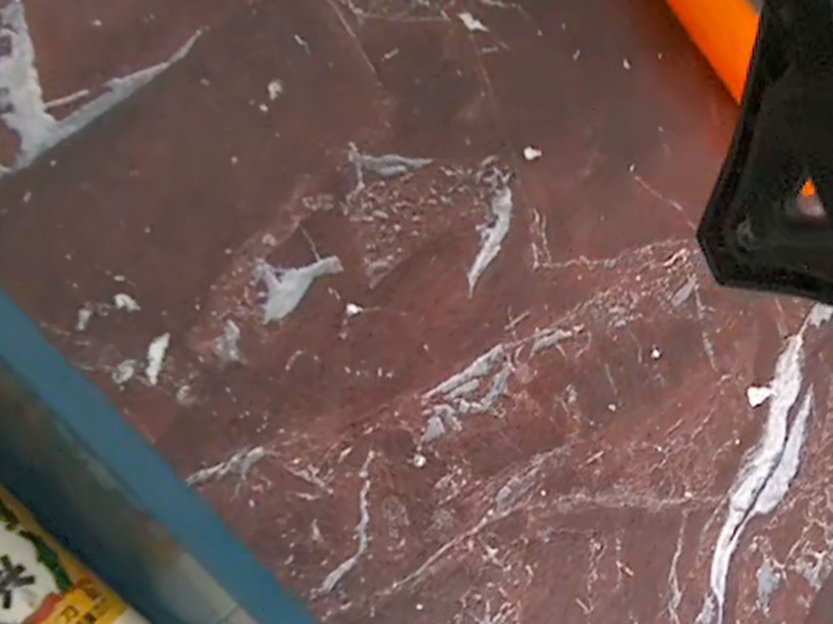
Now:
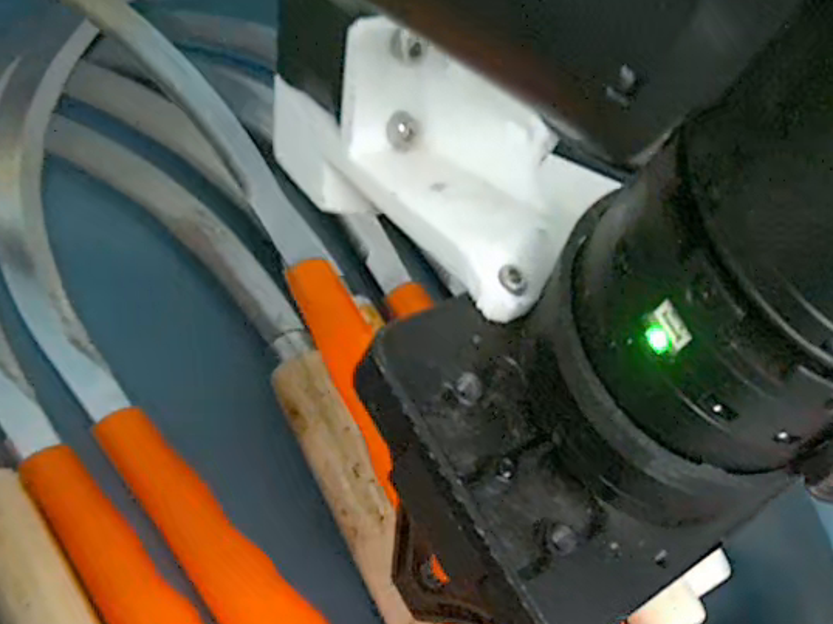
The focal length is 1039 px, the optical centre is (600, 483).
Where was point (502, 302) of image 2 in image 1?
moved
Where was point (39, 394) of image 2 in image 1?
out of view
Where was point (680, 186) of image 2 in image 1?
moved
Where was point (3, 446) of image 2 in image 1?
out of view
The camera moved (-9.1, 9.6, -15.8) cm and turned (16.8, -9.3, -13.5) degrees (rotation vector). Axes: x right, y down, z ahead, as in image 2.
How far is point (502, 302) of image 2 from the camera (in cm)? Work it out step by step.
In image 1: it moved, so can't triangulate
Depth ≈ 20.6 cm
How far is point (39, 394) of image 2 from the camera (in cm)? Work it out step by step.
In image 1: out of view, so can't triangulate
Depth ≈ 32.8 cm
